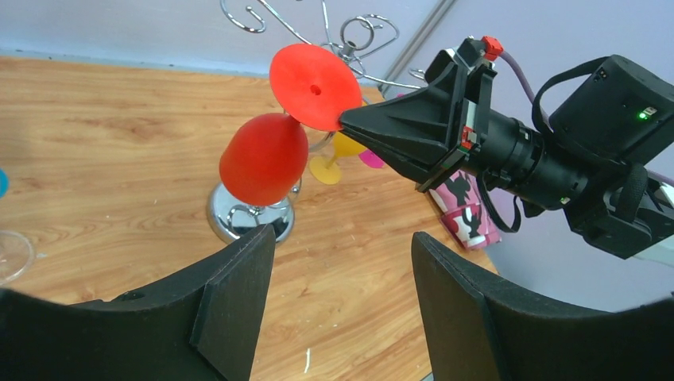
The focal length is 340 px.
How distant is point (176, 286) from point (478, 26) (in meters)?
0.959

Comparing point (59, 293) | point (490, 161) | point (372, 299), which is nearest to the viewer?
point (490, 161)

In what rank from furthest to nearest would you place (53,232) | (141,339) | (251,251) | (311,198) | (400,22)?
(400,22), (311,198), (53,232), (251,251), (141,339)

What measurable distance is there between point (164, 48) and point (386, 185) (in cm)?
54.1

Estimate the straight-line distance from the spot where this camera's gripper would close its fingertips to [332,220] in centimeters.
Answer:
51.1

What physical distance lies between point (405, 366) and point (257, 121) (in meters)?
0.466

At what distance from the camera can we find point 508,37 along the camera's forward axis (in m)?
0.799

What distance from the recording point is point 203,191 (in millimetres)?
558

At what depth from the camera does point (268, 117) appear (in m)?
0.306

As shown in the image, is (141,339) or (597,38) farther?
(597,38)

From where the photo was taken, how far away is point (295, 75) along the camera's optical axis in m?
0.244

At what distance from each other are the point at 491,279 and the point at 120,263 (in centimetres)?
48.5

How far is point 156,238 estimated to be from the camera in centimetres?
48.1

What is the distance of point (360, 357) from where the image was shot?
0.532 meters

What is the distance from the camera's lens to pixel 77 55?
0.596 m

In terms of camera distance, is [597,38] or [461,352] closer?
[461,352]

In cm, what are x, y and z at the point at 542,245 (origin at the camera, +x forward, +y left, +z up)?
(80.3, -47.0, -12.2)

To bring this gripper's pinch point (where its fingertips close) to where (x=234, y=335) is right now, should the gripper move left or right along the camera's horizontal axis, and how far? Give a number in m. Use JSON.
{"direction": "left", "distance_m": 0.030}

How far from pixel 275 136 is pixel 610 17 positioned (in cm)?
73.6

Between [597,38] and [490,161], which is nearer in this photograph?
[490,161]

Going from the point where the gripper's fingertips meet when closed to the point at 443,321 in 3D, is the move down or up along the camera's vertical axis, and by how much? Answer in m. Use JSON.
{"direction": "down", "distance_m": 0.019}

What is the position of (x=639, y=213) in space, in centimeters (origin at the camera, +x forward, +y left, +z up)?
(26.9, -23.5, -1.6)

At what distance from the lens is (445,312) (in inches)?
3.86

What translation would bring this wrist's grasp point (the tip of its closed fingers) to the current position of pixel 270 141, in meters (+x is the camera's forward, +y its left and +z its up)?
(0.152, 0.063, 0.065)

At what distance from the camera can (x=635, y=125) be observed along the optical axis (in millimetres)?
226

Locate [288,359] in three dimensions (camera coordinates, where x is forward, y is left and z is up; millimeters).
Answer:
(477, 77, -232)

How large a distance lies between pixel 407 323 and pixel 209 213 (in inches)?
15.30
